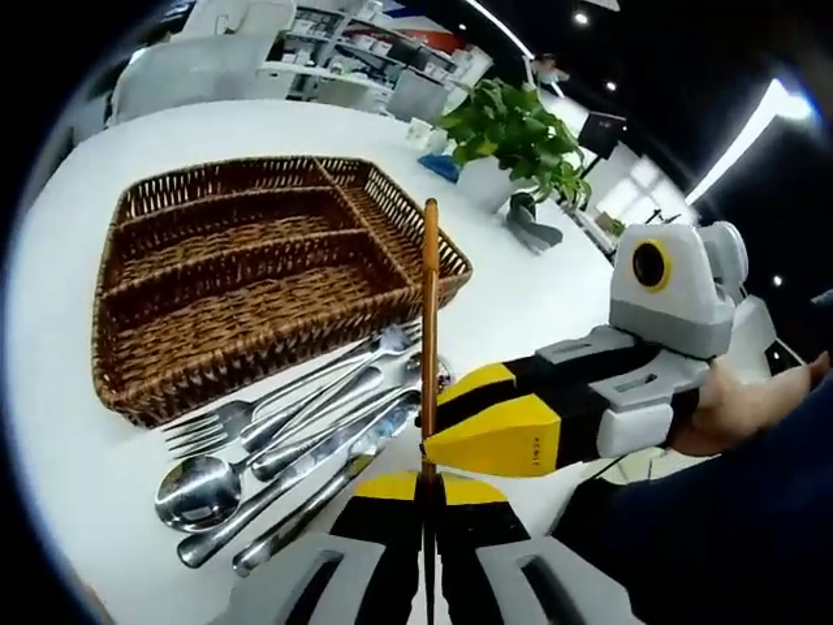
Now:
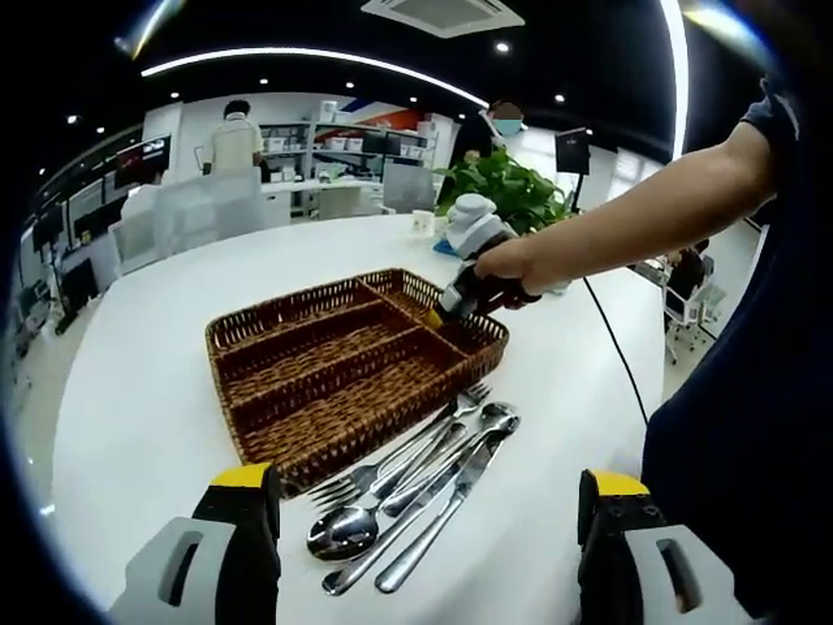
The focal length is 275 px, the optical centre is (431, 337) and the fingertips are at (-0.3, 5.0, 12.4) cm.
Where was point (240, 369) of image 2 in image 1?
[139, 244]
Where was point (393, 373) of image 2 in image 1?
[314, 279]
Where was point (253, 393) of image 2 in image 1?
[136, 278]
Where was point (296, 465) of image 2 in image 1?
[155, 385]
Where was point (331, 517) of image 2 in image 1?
[185, 470]
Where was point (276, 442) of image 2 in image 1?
[149, 347]
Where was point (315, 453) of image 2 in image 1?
[181, 372]
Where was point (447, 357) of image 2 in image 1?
[386, 277]
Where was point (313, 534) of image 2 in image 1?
[161, 494]
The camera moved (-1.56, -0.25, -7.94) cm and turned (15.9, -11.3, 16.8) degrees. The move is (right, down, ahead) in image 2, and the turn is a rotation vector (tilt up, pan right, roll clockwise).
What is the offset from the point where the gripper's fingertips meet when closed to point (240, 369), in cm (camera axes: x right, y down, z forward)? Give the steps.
Match in image 1: (139, 244)
Lens distortion: too large to triangulate
Depth ~ 26.6 cm
Right of the camera ~ -22.6 cm
Down from the camera ~ 3.7 cm
Offset = (right, down, depth) - fingertips = (-22.6, 3.7, 26.6) - (-0.3, 5.0, 12.4) = (-22.3, -1.3, 14.2) cm
Between the fingers? no
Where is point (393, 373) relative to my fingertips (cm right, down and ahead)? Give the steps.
Match in image 1: (314, 279)
Lens distortion: too large to triangulate
Depth ~ 33.0 cm
Right of the camera = (x - centre x) * depth / focal length = (393 - 431) * 33.0 / 275 = -4.6 cm
Down from the camera = (y - centre y) * depth / focal length = (373 - 337) * 33.0 / 275 = 4.3 cm
Offset = (right, down, depth) - fingertips = (-4.6, 4.3, 33.0) - (-0.3, 5.0, 12.4) = (-4.3, -0.7, 20.6) cm
Between the fingers? no
